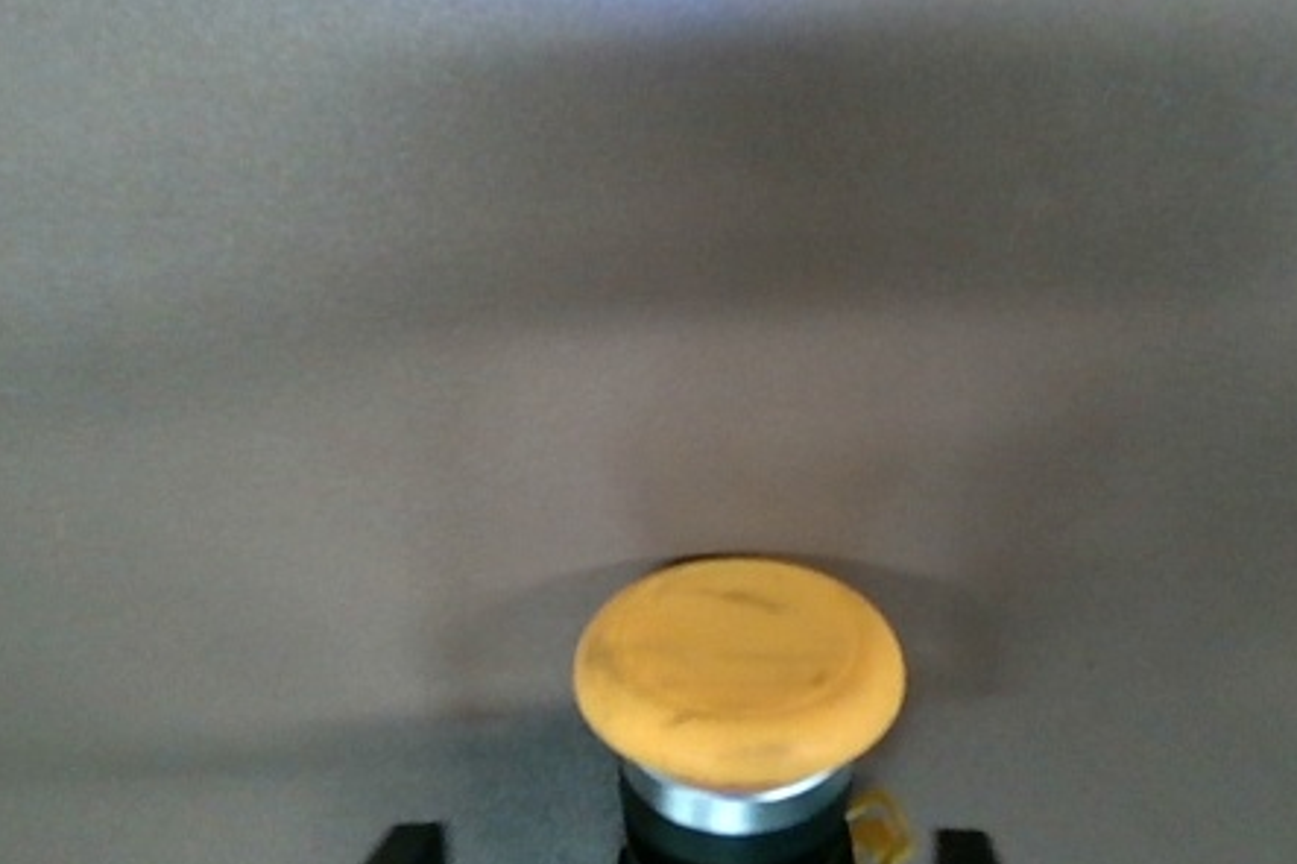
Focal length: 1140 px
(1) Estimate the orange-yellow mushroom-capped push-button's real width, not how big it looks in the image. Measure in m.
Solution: ~0.036 m.
